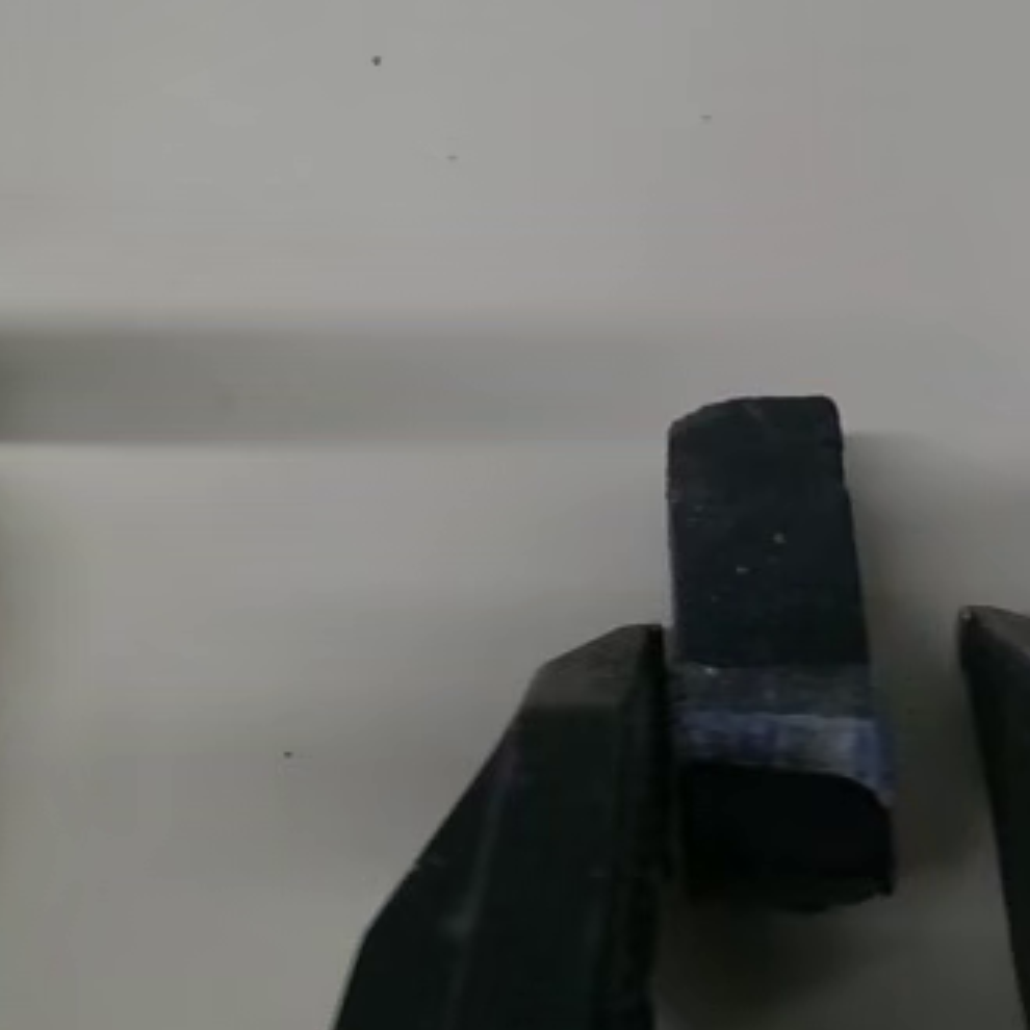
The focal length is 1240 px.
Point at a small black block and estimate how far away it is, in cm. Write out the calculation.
Location: (763, 529)
Edges: (749, 397), (793, 910)
Size in the image = sqrt((793 - 749)^2 + (910 - 397)^2) = 515 px
Real size ≈ 4.0 cm
Depth = focal length * real size / size in the image = 1240 * 4.0 / 515 = 9.6 cm
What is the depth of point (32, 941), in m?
0.103
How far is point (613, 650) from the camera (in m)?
0.092
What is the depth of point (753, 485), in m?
0.096
